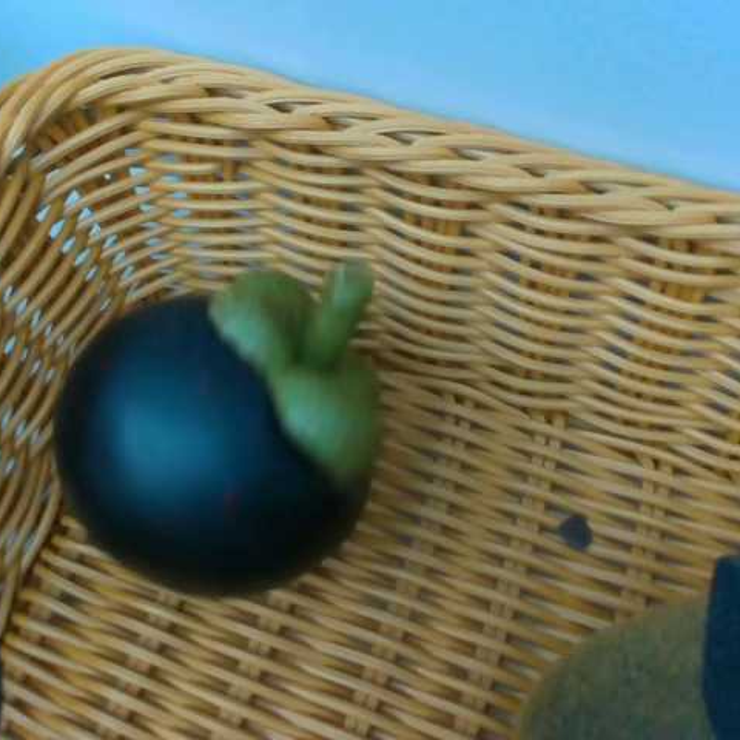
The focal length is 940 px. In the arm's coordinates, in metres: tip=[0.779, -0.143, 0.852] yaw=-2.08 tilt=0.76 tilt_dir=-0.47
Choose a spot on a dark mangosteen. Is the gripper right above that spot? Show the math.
Dark mangosteen: at (199, 447)
Going straight down, the gripper lands at: (339, 655)
Gap right in the picture ≈ -0.025 m
Gap up in the picture ≈ 0.032 m
Picture right, in the arm's axes = (cos(yaw), sin(yaw)) = (cos(-2.08), sin(-2.08)) = (-0.487, -0.873)
Picture up, in the arm's axes = (-sin(yaw), cos(yaw)) = (0.873, -0.487)
Move = gap right × picture right + gap up × picture up = -0.025 × (-0.487, -0.873) + 0.032 × (0.873, -0.487) = (0.040, 0.006) m
Target = tip + move = (0.779, -0.143) + (0.040, 0.006) = (0.819, -0.137) m
Distance to move = √(0.040² + 0.006²) = 0.040 m
Lined up (within 0.02 m)? 0.040 ≥ 0.02, so no
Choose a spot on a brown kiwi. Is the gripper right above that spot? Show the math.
Brown kiwi: at (617, 685)
Going straight down, the gripper lands at: (339, 655)
Gap right in the picture ≈ 0.045 m
Gap up in the picture ≈ -0.008 m
Picture right, in the arm's axes = (cos(yaw), sin(yaw)) = (cos(-2.08), sin(-2.08)) = (-0.487, -0.873)
Picture up, in the arm's axes = (-sin(yaw), cos(yaw)) = (0.873, -0.487)
Move = gap right × picture right + gap up × picture up = 0.045 × (-0.487, -0.873) + (-0.008) × (0.873, -0.487) = (-0.029, -0.035) m
Target = tip + move = (0.779, -0.143) + (-0.029, -0.035) = (0.750, -0.178) m
Distance to move = √((-0.029)² + (-0.035)²) = 0.045 m
Lined up (within 0.02 m)? 0.045 ≥ 0.02, so no
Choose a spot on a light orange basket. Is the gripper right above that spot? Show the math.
Light orange basket: at (370, 124)
Going straight down, the gripper lands at: (339, 655)
Gap right in the picture ≈ 0.007 m
Gap up in the picture ≈ 0.097 m
Picture right, in the arm's axes = (cos(yaw), sin(yaw)) = (cos(-2.08), sin(-2.08)) = (-0.487, -0.873)
Picture up, in the arm's axes = (-sin(yaw), cos(yaw)) = (0.873, -0.487)
Move = gap right × picture right + gap up × picture up = 0.007 × (-0.487, -0.873) + 0.097 × (0.873, -0.487) = (0.081, -0.053) m
Target = tip + move = (0.779, -0.143) + (0.081, -0.053) = (0.860, -0.196) m
Distance to move = √(0.081² + (-0.053)²) = 0.097 m
Lined up (within 0.02 m)? 0.097 ≥ 0.02, so no
